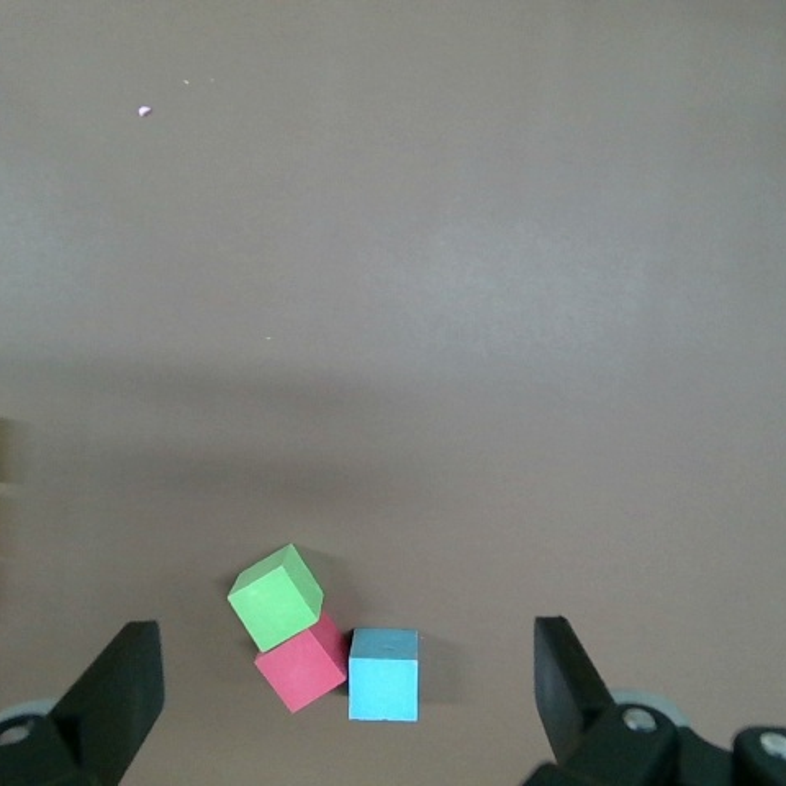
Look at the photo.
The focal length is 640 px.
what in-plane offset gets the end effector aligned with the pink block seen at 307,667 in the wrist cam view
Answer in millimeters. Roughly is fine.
61 millimeters left, then 226 millimeters down.
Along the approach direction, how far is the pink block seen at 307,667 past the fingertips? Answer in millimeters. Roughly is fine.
About 374 millimeters.
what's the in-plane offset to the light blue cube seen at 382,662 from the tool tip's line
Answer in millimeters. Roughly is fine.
6 millimeters right, then 223 millimeters down.
